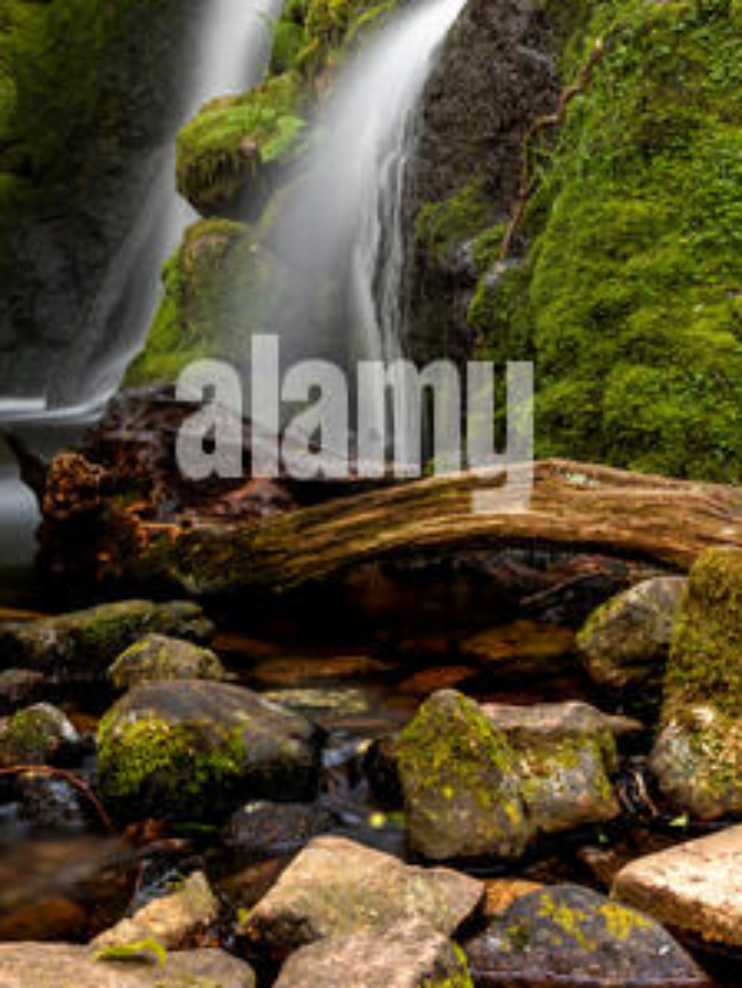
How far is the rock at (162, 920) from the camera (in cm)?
248.8
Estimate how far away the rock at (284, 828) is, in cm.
307.0
